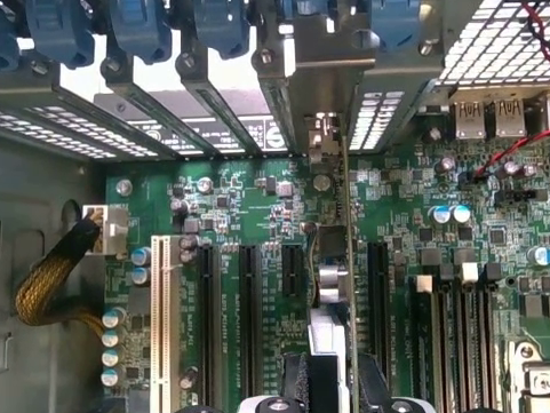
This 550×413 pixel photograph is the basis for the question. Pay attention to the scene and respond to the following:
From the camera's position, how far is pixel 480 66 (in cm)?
16.3

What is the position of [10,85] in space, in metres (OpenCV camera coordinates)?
(-0.072, -0.033, 0.123)

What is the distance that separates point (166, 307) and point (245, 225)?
5.3 centimetres

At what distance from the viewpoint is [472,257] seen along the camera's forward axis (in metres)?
0.21

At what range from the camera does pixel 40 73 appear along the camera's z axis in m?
0.12

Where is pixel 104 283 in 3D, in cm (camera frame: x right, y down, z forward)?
(-8.6, 3.9, 23.1)

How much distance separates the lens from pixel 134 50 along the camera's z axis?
11.1 centimetres

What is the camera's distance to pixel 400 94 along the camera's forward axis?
0.13 metres

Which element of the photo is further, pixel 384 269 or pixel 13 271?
pixel 384 269

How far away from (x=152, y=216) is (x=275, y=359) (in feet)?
0.31

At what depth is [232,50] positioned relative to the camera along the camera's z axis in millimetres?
111

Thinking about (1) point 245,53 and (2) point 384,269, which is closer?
(1) point 245,53

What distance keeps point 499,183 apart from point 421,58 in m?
0.12

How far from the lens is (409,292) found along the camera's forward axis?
8.41 inches

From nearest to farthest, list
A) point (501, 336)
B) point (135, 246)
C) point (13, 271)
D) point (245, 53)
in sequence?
point (245, 53)
point (13, 271)
point (501, 336)
point (135, 246)

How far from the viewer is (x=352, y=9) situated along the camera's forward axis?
0.365 feet

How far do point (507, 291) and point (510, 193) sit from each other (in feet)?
0.15

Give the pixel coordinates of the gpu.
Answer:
(331, 280)
